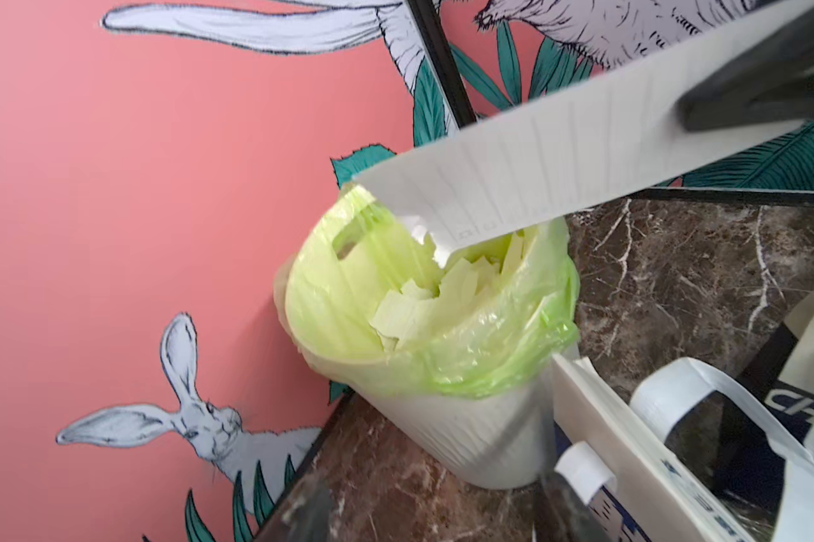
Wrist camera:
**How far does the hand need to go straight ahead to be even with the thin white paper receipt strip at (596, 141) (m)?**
0.064

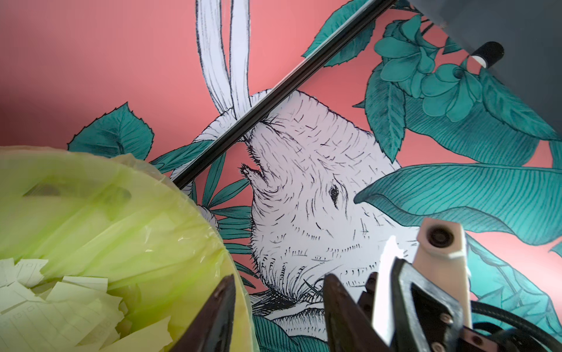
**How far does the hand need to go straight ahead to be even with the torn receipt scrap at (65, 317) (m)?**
0.068

